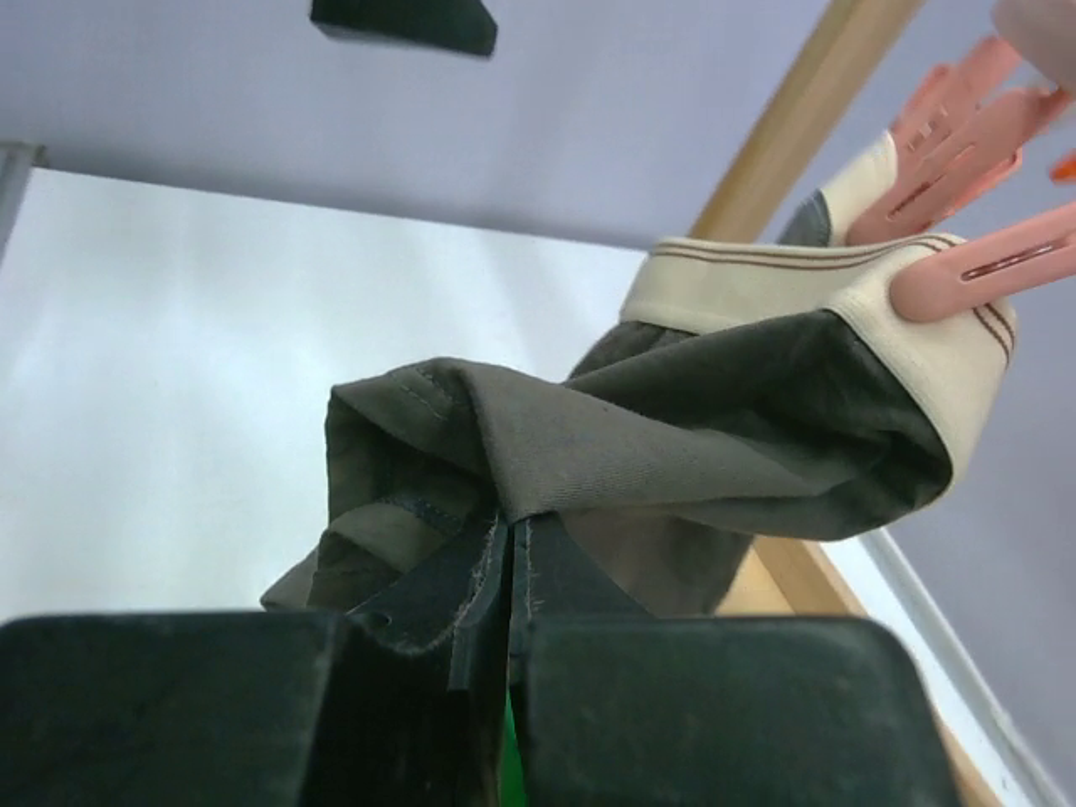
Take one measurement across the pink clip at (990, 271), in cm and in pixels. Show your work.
True size ~ 1.4 cm
Endpoints: (978, 239), (999, 296)
Size in the image = sqrt((999 - 978)**2 + (296 - 239)**2) = 61 px
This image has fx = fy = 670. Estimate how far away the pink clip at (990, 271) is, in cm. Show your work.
Depth = focal length * true size / size in the image = 670 * 1.4 / 61 = 15.4 cm
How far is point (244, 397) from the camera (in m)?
0.491
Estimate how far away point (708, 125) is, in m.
0.783
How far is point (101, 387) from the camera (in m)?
0.454
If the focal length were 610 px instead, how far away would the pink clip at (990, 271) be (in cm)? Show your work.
Depth = focal length * true size / size in the image = 610 * 1.4 / 61 = 14.0 cm
